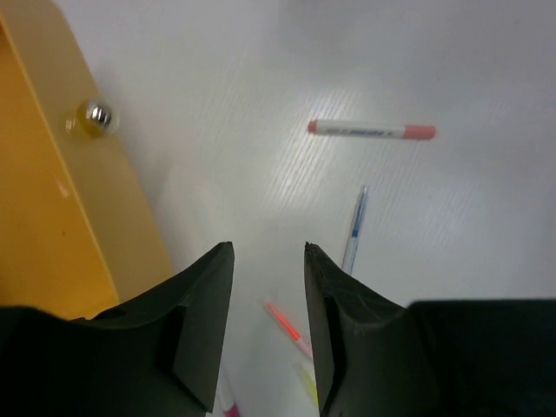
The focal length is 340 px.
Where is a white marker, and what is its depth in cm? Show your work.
Pixel: (336, 128)
Edge pixels: (307, 126), (434, 133)
Apparent size = √((434 − 307)² + (133 − 126)²) = 127 px
Actual size ≈ 12.5 cm
Depth = focal length × actual size / apparent size = 340 × 12.5 / 127 = 33.5 cm
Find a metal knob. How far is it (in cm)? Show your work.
Pixel: (95, 116)
Edge pixels: (85, 130), (110, 106)
Apparent size = √((110 − 85)² + (130 − 106)²) = 35 px
Actual size ≈ 2.0 cm
Depth = focal length × actual size / apparent size = 340 × 2.0 / 35 = 19.4 cm
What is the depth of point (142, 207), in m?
0.231
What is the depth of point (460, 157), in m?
0.335
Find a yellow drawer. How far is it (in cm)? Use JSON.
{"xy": [82, 248], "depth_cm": 23.7}
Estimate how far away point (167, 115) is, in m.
0.341
